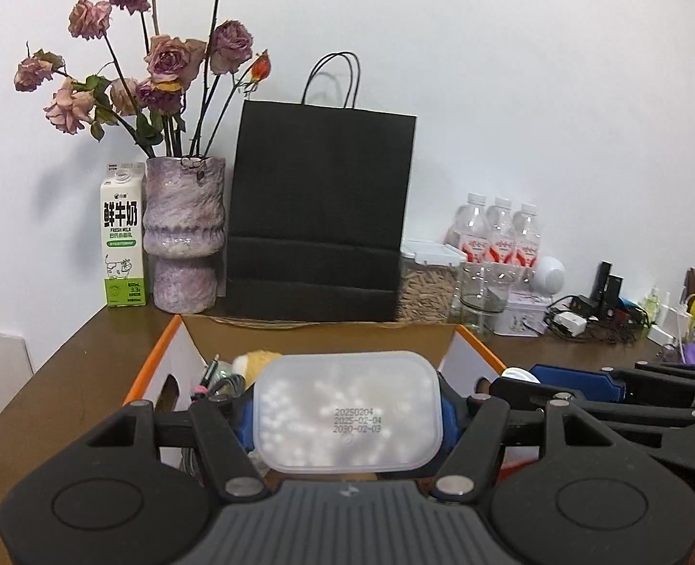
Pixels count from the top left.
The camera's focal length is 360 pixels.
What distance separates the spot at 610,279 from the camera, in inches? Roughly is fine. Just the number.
27

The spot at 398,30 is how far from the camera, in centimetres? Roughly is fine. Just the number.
53

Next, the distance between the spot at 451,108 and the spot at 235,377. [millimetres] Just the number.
577

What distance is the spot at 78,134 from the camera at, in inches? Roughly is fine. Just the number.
20

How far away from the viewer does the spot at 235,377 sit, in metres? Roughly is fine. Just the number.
0.25

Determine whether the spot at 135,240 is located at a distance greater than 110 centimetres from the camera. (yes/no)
No.

